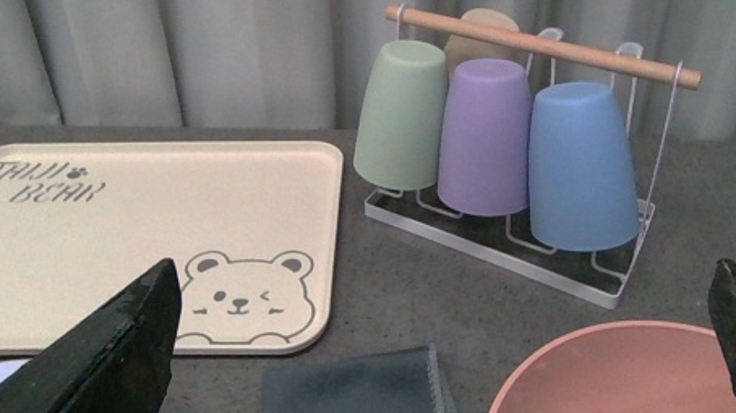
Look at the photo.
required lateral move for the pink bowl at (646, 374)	right
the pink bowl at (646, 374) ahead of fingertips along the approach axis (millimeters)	166
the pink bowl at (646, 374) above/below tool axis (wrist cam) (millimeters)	down 226
